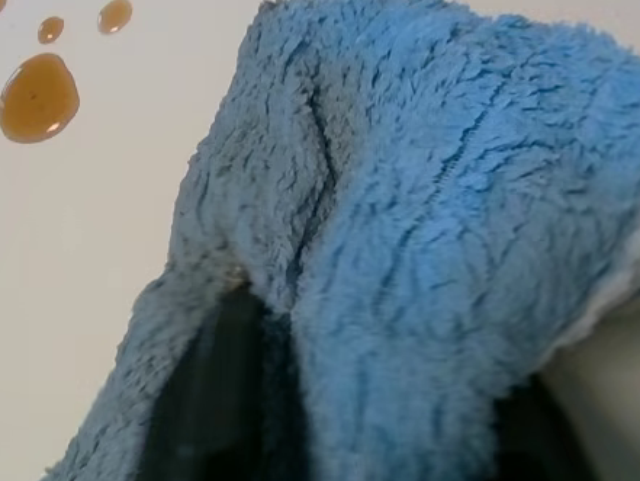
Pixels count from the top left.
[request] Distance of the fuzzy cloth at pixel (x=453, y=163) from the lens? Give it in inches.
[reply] 3.3 inches
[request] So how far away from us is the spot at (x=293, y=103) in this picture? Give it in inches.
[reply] 4.5 inches
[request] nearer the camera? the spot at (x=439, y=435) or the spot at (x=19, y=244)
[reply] the spot at (x=439, y=435)
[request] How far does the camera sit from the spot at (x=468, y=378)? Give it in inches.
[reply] 3.0 inches
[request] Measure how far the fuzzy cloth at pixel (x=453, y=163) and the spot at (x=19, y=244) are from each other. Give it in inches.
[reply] 5.3 inches
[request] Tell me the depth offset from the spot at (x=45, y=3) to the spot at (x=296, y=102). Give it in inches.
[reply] -3.3 inches
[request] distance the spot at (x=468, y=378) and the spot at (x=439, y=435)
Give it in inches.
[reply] 0.3 inches
